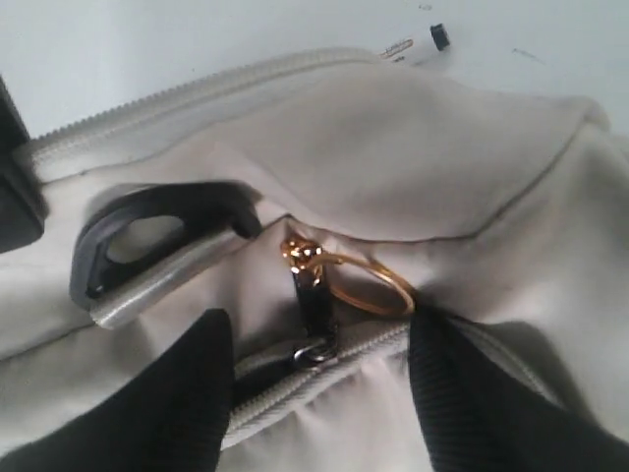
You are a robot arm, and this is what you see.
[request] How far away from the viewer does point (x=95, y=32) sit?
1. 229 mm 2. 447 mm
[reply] 2
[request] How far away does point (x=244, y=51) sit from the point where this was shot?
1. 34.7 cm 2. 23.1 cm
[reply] 1
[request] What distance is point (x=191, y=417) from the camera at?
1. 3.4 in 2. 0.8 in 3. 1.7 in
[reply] 1
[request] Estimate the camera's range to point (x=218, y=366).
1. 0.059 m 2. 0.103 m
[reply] 2
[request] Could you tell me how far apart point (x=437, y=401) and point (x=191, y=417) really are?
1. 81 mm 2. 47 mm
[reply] 2
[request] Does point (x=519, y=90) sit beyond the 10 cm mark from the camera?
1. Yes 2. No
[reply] 1
